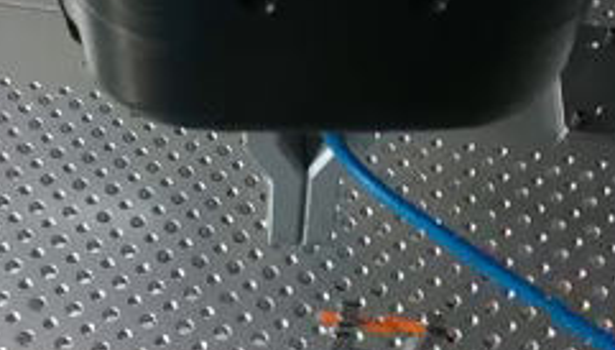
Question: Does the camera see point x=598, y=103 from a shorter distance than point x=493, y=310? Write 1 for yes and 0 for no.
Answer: 0

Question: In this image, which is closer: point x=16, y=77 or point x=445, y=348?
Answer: Point x=445, y=348 sits closer.

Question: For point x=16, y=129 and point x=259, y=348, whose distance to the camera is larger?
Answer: Point x=16, y=129 lies farther out.

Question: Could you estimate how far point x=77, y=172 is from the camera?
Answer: Its depth is about 0.454 m.

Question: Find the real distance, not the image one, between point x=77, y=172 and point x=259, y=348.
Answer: Straight line: 0.154 m.

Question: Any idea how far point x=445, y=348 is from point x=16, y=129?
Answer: I get 0.284 m.

